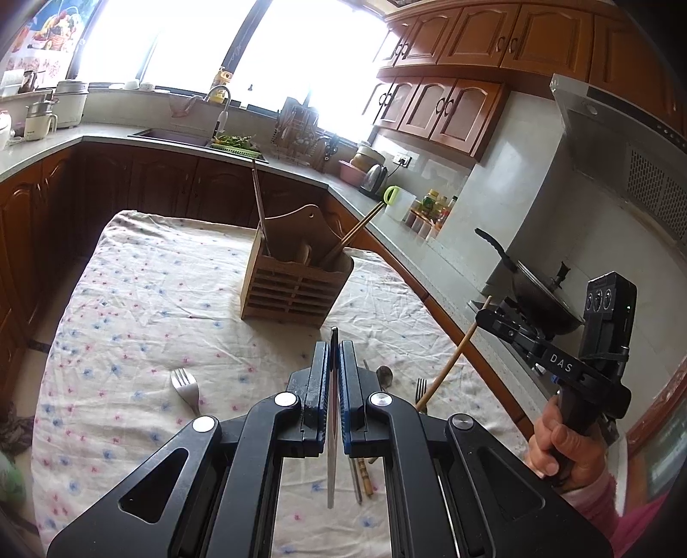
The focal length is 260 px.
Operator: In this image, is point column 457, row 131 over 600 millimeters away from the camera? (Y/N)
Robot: Y.
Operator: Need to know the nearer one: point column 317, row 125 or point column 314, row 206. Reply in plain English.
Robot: Point column 314, row 206 is closest.
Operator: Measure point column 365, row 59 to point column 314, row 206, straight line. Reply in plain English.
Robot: It's about 2059 millimeters.
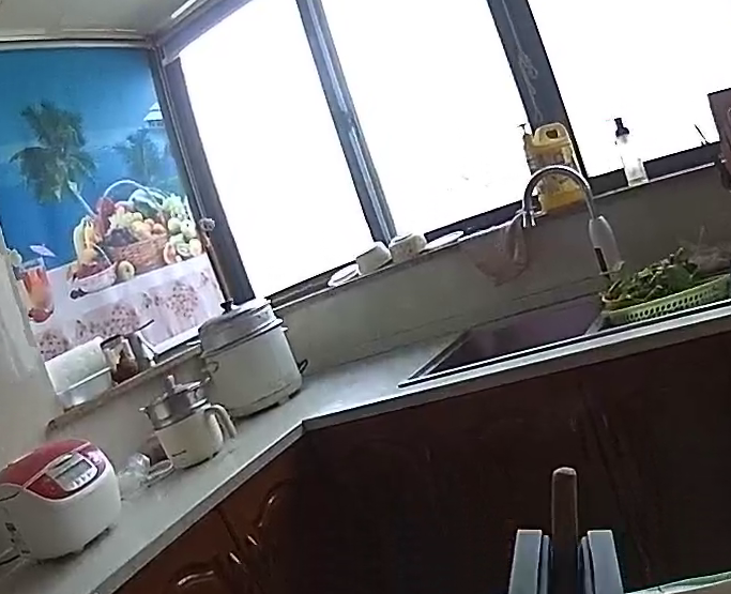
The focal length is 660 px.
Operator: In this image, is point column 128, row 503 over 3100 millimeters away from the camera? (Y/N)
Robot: N.
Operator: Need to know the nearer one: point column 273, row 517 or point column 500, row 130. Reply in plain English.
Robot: Point column 273, row 517 is closest.
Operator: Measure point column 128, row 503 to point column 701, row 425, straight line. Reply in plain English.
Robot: It's about 1315 millimeters.
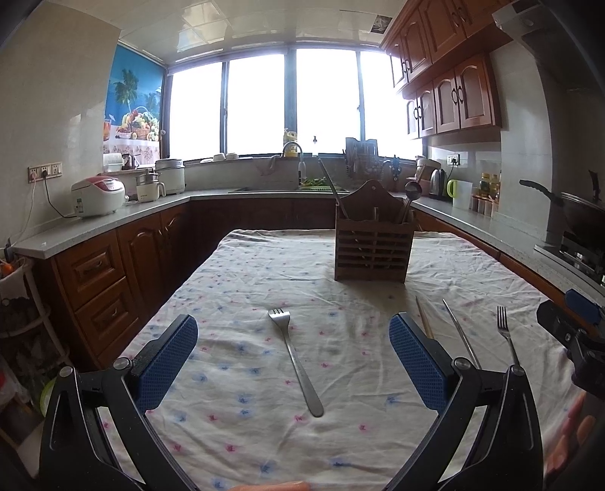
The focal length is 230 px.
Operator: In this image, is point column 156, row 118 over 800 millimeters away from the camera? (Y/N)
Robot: Y.
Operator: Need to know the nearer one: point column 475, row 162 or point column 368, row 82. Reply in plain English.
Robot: Point column 475, row 162 is closest.
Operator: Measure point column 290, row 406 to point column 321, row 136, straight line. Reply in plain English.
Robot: It's about 2151 millimeters.
